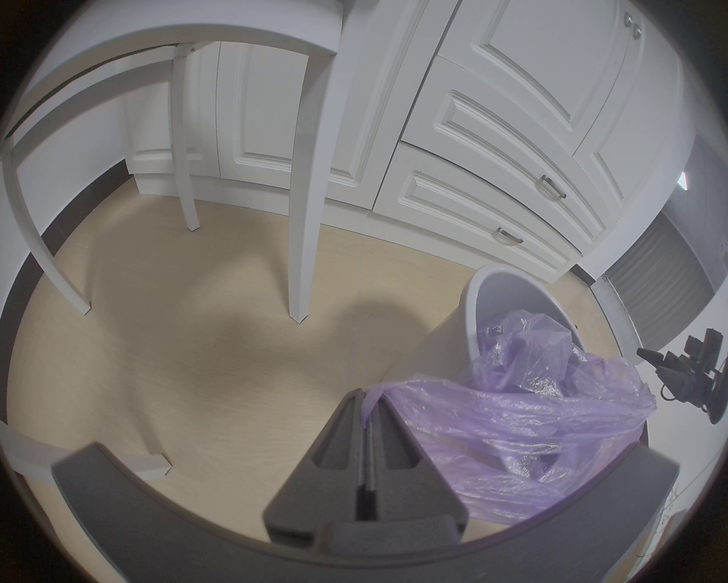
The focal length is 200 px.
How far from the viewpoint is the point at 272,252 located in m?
0.413

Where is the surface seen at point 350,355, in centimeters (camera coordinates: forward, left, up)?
(33.2, 2.3, -10.9)

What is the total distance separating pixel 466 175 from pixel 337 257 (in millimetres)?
356

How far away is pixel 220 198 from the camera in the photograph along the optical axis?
444mm

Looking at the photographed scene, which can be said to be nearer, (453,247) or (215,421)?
(215,421)

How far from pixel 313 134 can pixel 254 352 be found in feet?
0.994

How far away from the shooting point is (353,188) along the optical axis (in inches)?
16.64

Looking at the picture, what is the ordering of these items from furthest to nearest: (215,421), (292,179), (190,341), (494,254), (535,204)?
(494,254)
(535,204)
(190,341)
(215,421)
(292,179)

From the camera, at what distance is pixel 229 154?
0.343 meters

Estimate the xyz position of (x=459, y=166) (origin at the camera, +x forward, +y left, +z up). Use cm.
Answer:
(35.6, -20.9, 27.4)

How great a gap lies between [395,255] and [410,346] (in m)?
0.260

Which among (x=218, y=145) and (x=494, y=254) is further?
(x=494, y=254)

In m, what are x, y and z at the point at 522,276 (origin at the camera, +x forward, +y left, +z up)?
(0.188, -0.185, 0.019)

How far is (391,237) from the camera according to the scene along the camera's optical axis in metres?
0.541

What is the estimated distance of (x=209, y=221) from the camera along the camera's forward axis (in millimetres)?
411

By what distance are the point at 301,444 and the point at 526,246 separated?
2.471ft

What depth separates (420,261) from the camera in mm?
544

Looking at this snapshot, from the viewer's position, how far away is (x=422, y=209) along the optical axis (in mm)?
456

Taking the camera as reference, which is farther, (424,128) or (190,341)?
(424,128)

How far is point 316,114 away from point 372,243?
428 mm

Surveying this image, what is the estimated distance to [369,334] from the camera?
1.199 feet

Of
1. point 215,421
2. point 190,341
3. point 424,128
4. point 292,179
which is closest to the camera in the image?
point 292,179

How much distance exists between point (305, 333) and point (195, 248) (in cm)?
33.1
